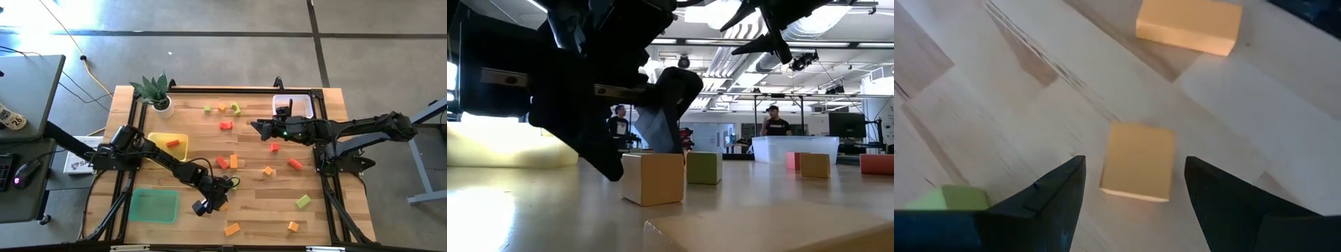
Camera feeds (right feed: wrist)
Which one's nearer to the gripper jaws — the orange oblong block @ (1189,26) or the orange cube @ (1138,162)? Answer: orange cube
